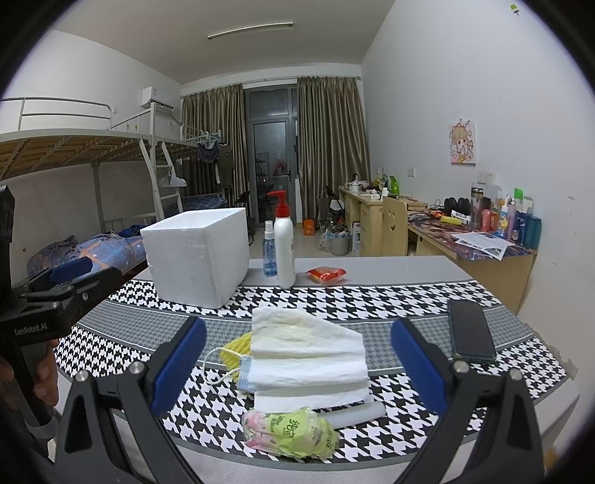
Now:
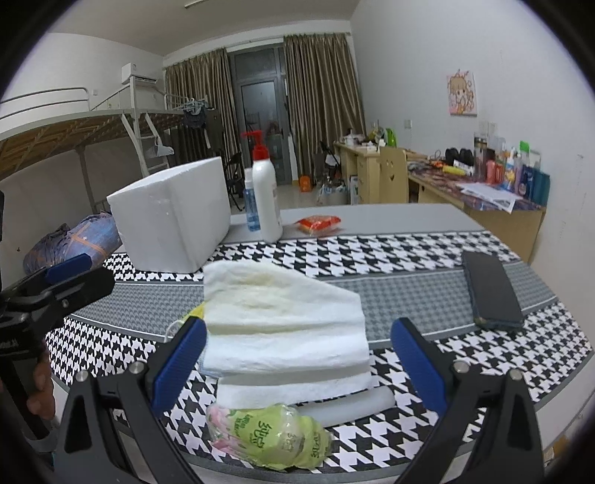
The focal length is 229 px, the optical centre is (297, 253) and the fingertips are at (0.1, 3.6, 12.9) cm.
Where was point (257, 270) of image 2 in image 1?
[292, 314]
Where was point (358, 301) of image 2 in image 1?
[361, 338]
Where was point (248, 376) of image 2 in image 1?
[281, 389]
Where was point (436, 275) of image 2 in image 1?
[423, 320]
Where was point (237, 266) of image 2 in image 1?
[278, 311]
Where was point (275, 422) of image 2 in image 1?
[302, 419]
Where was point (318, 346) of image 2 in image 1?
[333, 368]
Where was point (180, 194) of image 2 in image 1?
[214, 241]
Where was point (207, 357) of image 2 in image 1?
[251, 374]
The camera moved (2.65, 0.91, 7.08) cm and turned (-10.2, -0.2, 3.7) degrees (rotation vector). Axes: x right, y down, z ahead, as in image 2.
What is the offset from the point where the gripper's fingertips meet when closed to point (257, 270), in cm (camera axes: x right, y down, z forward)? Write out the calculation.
In image 1: (292, 314)
Lens distortion: small
With the camera's turn undone = (292, 314) rotated by (10.2, 0.2, -3.7) degrees = (295, 272)
Parallax in x = 295 - 257 = 38 px
Pixels from centre = 295 - 297 = -2 px
Depth = (focal length * move right - pixels from centre * move ahead) / parallax = (229 * 2.65 - (-2) * 7.08) / 38 = (606.85 - (-14.16)) / 38 = 621.01 / 38 = 16.3 cm
Right of the camera = (x - centre x) * depth / focal length = (257 - 297) * 16.3 / 229 = -2.8 cm
Down from the camera = (y - centre y) * depth / focal length = (270 - 253) * 16.3 / 229 = 1.2 cm
Offset = (right, down, depth) - fingertips = (-2.8, 1.2, 16.3) - (0.1, 3.6, 12.9) = (-2.9, -2.4, 3.4) cm
Would closing now pinch that exact spot? no
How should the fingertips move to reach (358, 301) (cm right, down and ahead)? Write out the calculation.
In image 1: (361, 338)
Lens distortion: too large to triangulate
Estimated depth: about 15.8 cm
Right of the camera = (x - centre x) * depth / focal length = (358 - 297) * 15.8 / 229 = 4.2 cm
Down from the camera = (y - centre y) * depth / focal length = (301 - 253) * 15.8 / 229 = 3.3 cm
Offset = (right, down, depth) - fingertips = (4.2, 3.3, 15.8) - (0.1, 3.6, 12.9) = (4.1, -0.3, 2.9) cm
Would closing now pinch that exact spot? no
